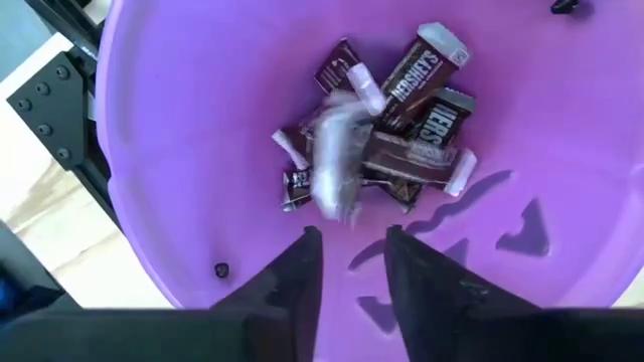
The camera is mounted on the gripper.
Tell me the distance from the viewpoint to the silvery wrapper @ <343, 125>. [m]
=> roughly 0.179 m
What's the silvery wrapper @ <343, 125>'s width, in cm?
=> roughly 2.7 cm
